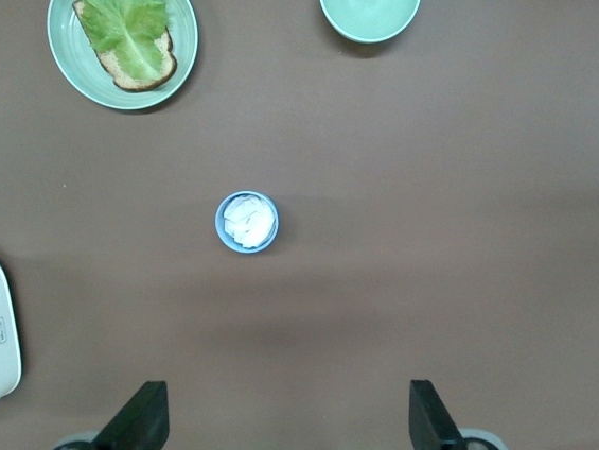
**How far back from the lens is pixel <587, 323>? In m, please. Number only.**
0.648

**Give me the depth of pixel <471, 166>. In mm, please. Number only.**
614

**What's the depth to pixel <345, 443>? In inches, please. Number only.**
26.7

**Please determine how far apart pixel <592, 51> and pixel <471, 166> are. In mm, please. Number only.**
241

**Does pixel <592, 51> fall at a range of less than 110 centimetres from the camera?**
Yep

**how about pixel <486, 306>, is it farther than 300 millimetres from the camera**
Yep

